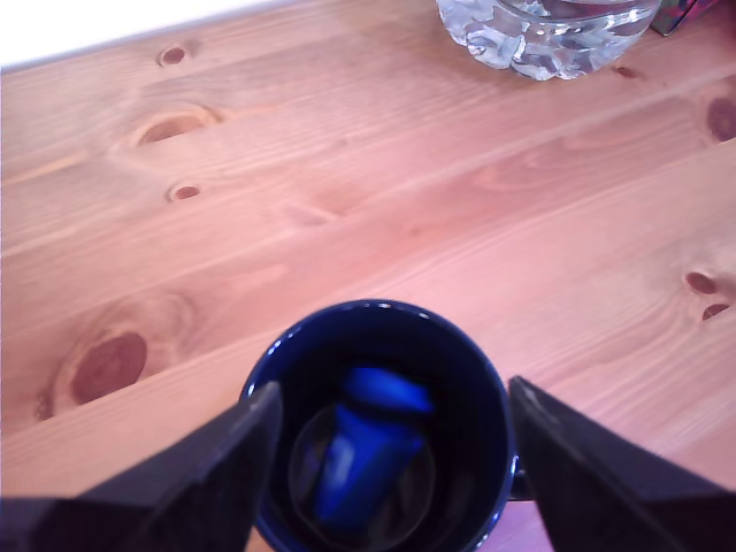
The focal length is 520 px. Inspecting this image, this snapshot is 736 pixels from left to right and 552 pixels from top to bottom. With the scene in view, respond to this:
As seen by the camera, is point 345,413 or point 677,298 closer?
point 345,413

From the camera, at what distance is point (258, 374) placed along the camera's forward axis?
15.3 cm

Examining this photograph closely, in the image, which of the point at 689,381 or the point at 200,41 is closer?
the point at 689,381

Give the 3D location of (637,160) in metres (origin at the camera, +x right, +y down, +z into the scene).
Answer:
(0.169, -0.076, 0.331)

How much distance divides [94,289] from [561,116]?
300mm

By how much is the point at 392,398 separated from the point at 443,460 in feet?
0.115

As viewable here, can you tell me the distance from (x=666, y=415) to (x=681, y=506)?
0.726ft

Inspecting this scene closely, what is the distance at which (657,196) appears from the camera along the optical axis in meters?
0.318

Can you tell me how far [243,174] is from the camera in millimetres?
305

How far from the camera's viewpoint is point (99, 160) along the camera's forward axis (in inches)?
11.92

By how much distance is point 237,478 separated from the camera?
0.324ft

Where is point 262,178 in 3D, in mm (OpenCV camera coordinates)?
(-64, -60, 305)

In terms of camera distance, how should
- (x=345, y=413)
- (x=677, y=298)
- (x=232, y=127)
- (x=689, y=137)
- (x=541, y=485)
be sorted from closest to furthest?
(x=541, y=485) < (x=345, y=413) < (x=677, y=298) < (x=232, y=127) < (x=689, y=137)

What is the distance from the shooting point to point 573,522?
92 mm

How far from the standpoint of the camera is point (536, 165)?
12.74 inches

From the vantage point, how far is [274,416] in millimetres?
119

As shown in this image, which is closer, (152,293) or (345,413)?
(345,413)

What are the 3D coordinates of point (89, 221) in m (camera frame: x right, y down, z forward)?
(-0.153, -0.032, 0.283)

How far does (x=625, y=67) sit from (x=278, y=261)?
11.28 inches

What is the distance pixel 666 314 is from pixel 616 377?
50mm

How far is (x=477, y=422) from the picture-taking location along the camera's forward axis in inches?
6.72

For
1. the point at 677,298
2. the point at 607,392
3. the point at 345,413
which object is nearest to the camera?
the point at 345,413

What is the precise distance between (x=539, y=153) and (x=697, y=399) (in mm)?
165
